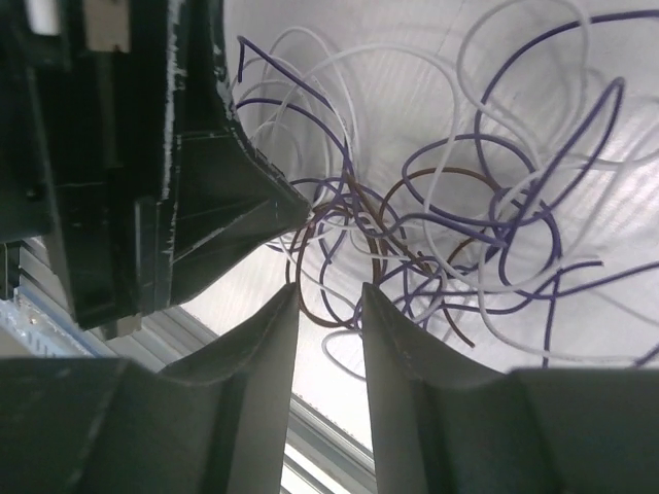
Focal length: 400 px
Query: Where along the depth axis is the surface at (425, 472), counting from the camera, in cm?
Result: It's about 6.0 cm away.
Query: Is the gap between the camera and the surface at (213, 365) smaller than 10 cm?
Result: Yep.
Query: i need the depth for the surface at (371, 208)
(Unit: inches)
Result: It's about 7.1 in away.
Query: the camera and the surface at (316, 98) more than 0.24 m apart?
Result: Nope.
